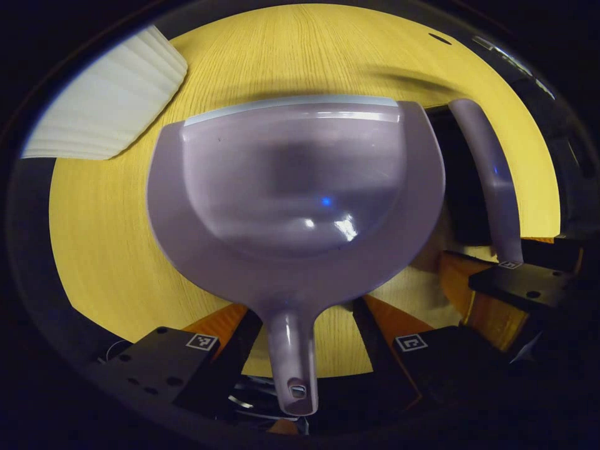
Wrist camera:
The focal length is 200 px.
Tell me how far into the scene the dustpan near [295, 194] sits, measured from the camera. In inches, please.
Roughly 5.4 in from the viewpoint.
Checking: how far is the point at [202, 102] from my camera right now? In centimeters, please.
13.8 cm.
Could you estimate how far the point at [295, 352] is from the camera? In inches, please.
Maybe 3.3 in.
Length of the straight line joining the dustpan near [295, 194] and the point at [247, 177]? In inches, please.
I'd say 1.5 in.
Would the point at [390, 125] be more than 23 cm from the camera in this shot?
no
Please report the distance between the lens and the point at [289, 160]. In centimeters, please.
Close to 13.5 cm.
